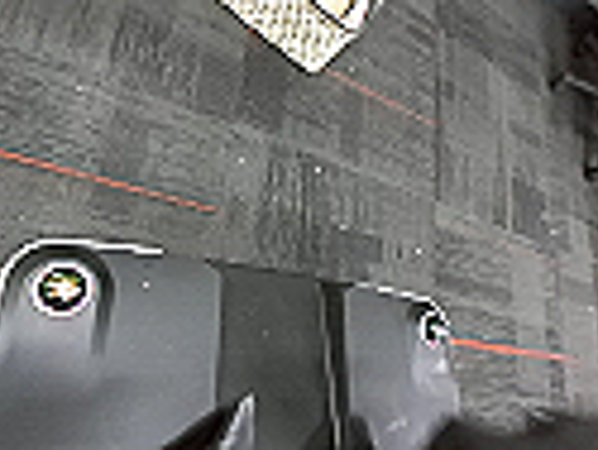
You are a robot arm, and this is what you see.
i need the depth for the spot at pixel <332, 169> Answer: 104.5 cm.
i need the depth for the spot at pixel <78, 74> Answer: 76.6 cm.
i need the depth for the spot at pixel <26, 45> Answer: 72.7 cm.
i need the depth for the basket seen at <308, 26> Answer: 93.7 cm.
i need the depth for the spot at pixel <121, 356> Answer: 44.4 cm.
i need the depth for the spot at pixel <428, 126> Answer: 127.6 cm.
